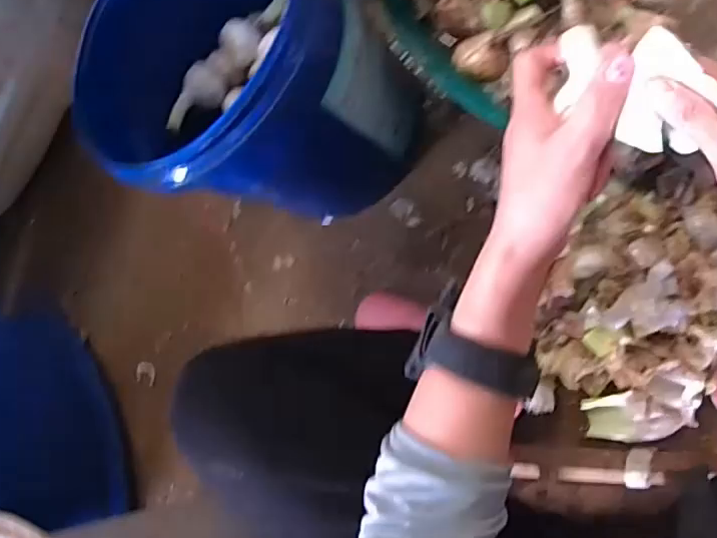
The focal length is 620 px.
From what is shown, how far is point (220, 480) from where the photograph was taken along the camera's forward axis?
43.0cm

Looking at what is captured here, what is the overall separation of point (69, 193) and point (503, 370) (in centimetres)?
112.7

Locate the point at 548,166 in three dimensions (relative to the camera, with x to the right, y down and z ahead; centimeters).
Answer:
(9.5, -5.3, 30.0)

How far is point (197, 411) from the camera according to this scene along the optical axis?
45.9 centimetres

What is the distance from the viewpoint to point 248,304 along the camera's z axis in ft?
3.03

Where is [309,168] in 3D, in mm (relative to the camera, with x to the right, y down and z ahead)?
(-62, -121, 743)

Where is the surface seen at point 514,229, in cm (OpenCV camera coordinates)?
(8.0, -2.1, 31.0)

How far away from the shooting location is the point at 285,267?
2.943ft

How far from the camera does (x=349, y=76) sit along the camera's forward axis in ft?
2.02

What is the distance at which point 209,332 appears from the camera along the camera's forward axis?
37.60 inches

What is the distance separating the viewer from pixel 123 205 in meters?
1.08

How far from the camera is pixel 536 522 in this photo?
0.53 metres

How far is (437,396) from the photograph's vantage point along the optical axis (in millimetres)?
326
